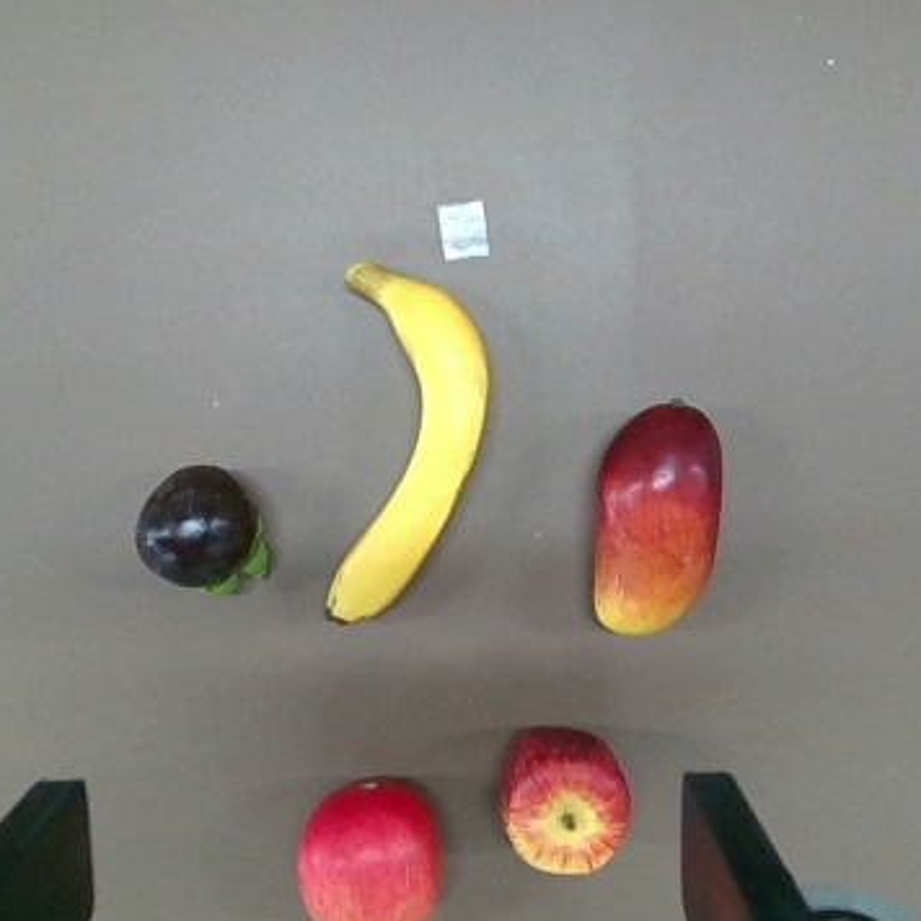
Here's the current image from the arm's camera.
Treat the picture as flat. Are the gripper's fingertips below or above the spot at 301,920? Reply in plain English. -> In the picture, the gripper's fingertips are above the spot at 301,920.
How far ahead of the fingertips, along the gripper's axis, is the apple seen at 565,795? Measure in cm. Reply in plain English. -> Approximately 31.7 centimeters.
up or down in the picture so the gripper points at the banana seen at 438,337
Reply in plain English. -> Camera frame says up.
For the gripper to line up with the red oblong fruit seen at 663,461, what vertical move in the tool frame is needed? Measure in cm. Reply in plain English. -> Shift 1.3 centimeters up to line up.
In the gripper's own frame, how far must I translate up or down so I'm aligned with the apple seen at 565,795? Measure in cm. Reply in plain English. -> The TCP, moving up or down in the gripper frame to center on the apple seen at 565,795, needs to go 15.1 centimeters down.
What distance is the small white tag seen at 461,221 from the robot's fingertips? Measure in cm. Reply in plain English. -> About 41.1 centimeters from the small white tag seen at 461,221.
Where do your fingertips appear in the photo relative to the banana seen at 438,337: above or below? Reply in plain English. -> The fingertips appear below the banana seen at 438,337 in the photo.
